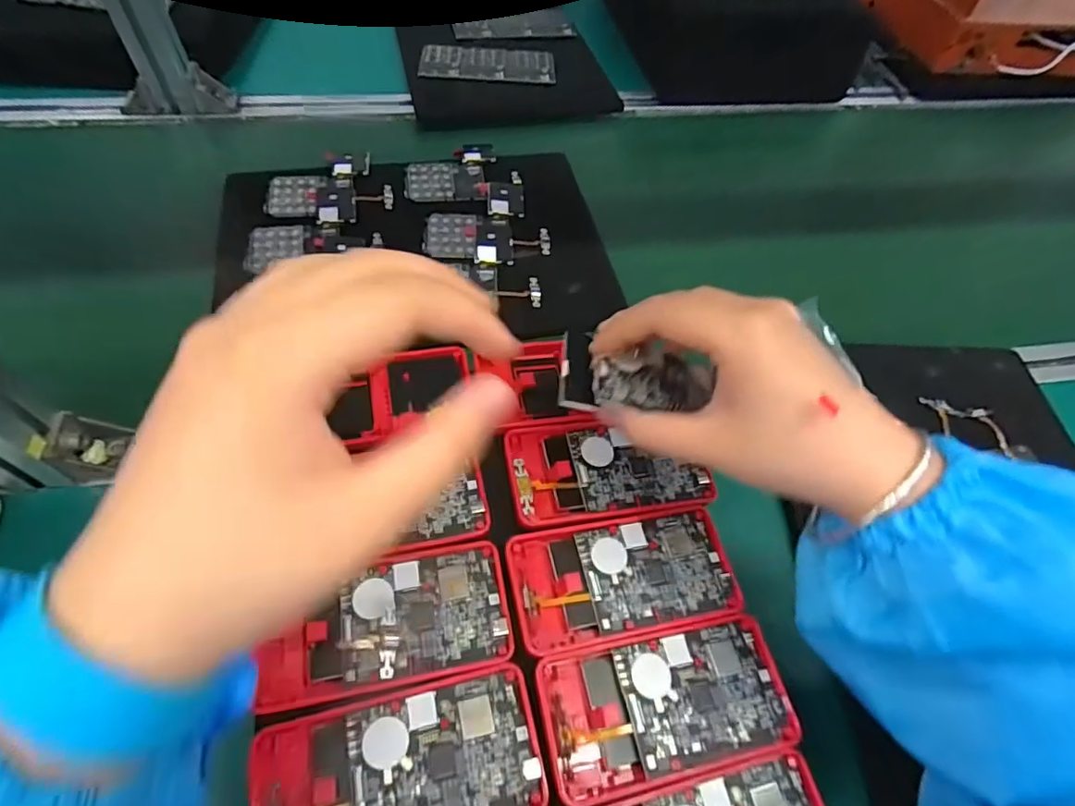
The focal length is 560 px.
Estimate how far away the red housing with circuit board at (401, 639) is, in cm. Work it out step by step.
Edges: (257, 658), (507, 602)
Physical span ≈ 12.8 cm
Apparent span = √((507 - 257)² + (658 - 602)²) = 256 px
Depth = focal length × physical span / apparent span = 560 × 12.8 / 256 = 28.0 cm
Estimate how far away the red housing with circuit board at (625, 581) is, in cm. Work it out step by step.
Edges: (512, 600), (724, 550)
Physical span ≈ 11.7 cm
Apparent span = √((724 - 512)² + (600 - 550)²) = 218 px
Depth = focal length × physical span / apparent span = 560 × 11.7 / 218 = 30.1 cm
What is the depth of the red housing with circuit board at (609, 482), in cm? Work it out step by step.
Edges: (513, 505), (710, 473)
Physical span ≈ 12.0 cm
Apparent span = √((710 - 513)² + (505 - 473)²) = 200 px
Depth = focal length × physical span / apparent span = 560 × 12.0 / 200 = 33.6 cm
